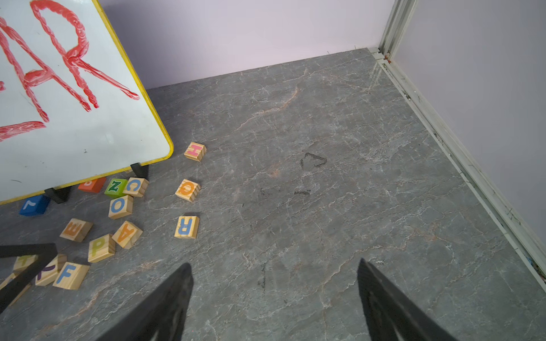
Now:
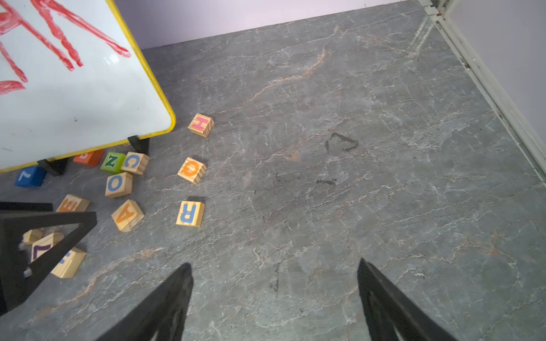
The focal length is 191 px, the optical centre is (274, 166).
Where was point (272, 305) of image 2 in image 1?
[260, 300]
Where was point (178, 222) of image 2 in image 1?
[176, 234]
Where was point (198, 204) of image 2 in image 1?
[194, 218]
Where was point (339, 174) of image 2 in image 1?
[313, 185]
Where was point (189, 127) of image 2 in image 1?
[185, 154]
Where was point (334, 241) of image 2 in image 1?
[310, 241]
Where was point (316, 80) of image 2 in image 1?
[291, 111]
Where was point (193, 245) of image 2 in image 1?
[189, 254]
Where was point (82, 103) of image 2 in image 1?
[93, 137]
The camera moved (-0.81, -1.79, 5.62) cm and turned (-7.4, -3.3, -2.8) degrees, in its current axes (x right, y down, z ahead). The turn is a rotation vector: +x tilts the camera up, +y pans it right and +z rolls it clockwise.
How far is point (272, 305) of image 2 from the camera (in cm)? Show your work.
Match in image 1: (260, 300)
Lens distortion: small, but non-square pixels can throw off triangulation
Depth ~ 22.4 cm
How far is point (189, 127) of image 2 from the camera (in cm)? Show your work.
Match in image 1: (185, 154)
Lens distortion: small
Corrected for the turn = (185, 154) rotated by (7.4, 3.3, 2.8) degrees = (198, 125)
Parallax in x = 198 - 189 = 9 px, too small to triangulate
Depth ~ 31.8 cm
